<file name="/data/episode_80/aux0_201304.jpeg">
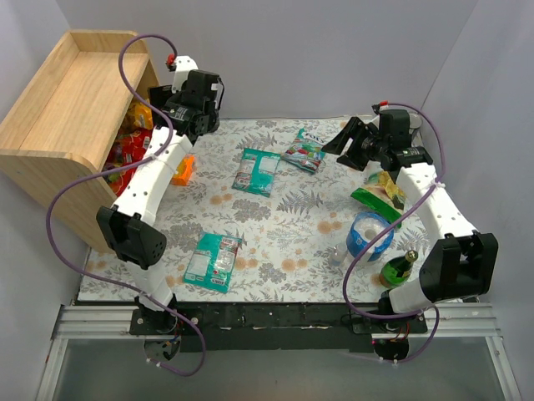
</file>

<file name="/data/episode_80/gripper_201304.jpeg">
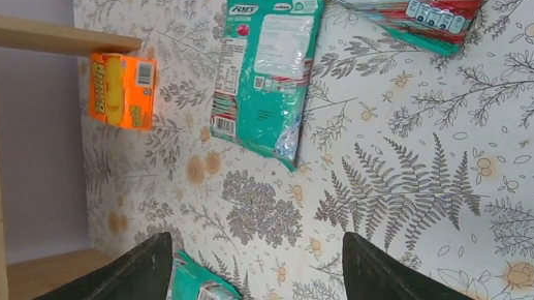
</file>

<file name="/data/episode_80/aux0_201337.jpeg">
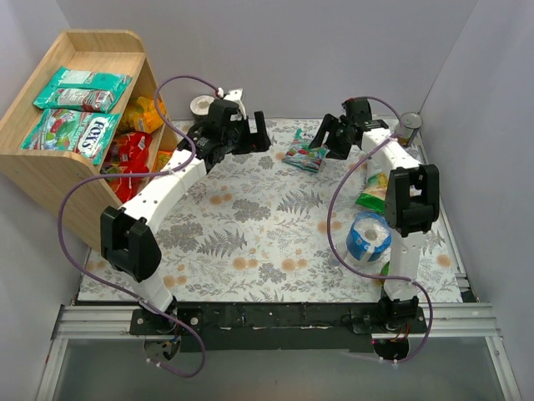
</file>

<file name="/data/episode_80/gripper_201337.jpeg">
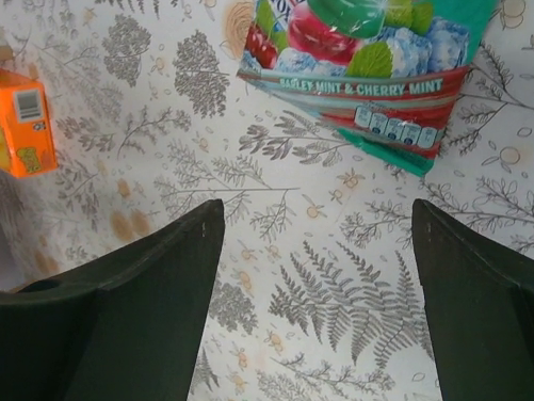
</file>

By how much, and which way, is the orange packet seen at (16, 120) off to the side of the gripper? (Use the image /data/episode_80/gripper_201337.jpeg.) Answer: Left by 32 cm
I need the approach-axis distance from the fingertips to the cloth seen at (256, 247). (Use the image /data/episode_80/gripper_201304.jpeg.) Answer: Roughly 17 cm
